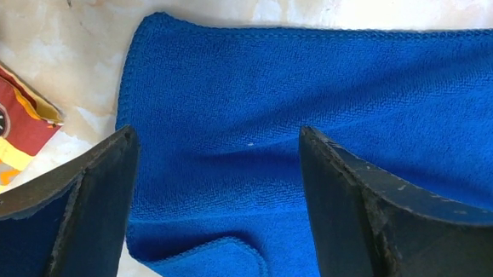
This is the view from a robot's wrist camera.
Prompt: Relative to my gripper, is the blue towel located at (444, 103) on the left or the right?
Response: right

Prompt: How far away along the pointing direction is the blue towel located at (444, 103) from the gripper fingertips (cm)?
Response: 3.5

